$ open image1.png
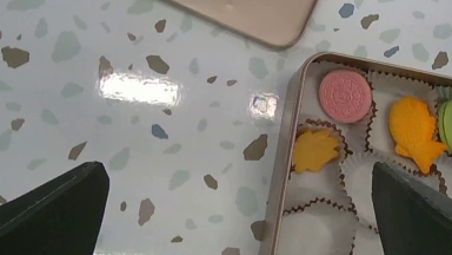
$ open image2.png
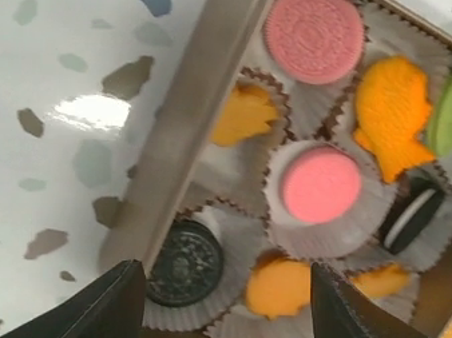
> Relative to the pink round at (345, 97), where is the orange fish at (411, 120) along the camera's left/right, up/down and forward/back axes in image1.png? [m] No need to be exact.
right 0.05, down 0.02, forward 0.00
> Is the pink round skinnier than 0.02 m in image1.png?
No
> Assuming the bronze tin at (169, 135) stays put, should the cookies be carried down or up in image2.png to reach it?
up
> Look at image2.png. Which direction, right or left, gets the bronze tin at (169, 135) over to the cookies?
right
